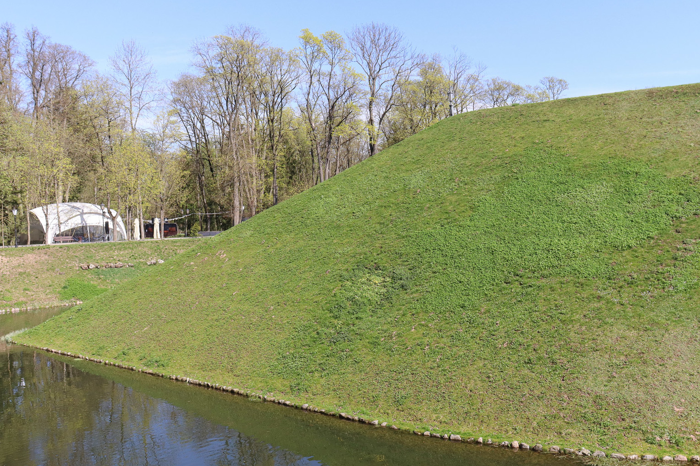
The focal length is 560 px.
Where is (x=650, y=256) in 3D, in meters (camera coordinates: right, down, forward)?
(10.67, 0.84, 19.03)

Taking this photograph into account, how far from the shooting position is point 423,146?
3463 centimetres

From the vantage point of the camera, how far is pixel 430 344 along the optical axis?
18994 millimetres

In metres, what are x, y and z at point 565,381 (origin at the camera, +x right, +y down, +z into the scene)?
(6.25, 4.31, 15.71)

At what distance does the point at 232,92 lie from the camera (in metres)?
59.6

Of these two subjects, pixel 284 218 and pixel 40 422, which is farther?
pixel 284 218

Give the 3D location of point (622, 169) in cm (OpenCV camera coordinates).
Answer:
(1227, -289, 2430)

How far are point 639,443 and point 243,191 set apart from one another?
185 feet

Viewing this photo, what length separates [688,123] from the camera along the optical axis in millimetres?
26369

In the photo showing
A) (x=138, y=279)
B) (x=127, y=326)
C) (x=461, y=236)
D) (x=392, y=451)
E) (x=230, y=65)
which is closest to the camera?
(x=392, y=451)

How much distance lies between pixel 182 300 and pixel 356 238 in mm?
9467

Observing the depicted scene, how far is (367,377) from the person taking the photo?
62.1ft

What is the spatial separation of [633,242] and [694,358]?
5966 mm

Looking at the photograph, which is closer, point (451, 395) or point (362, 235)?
point (451, 395)

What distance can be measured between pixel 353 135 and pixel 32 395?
44457 millimetres

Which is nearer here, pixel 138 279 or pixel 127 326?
pixel 127 326

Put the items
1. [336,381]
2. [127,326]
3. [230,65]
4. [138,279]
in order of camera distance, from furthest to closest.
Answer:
1. [230,65]
2. [138,279]
3. [127,326]
4. [336,381]

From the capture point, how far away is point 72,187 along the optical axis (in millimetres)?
65261

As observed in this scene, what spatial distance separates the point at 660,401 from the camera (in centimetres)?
1421

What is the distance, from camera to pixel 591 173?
24.8 metres

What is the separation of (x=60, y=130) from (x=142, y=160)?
26.4ft

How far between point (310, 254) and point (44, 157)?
3777cm

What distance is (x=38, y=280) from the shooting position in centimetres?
4571
